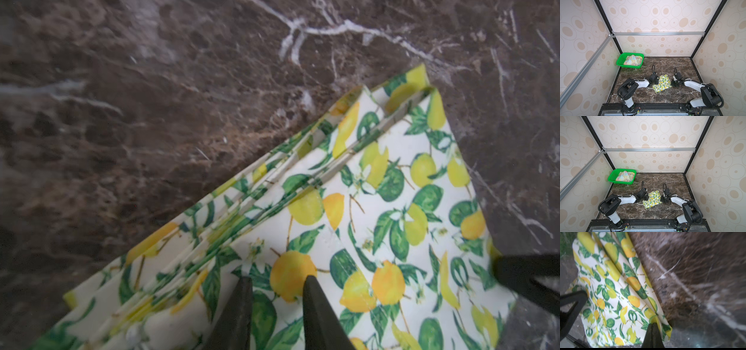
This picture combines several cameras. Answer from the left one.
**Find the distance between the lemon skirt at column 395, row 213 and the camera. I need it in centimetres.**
Its depth is about 12.2 centimetres.

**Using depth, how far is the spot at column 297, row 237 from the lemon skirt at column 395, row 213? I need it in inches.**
Looks like 2.6 inches.

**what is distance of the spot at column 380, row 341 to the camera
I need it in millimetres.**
Close to 108 millimetres.

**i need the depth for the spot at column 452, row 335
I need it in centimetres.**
I'd estimate 12.4 centimetres.

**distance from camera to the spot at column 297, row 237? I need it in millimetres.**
98 millimetres.

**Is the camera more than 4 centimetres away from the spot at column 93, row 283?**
Yes

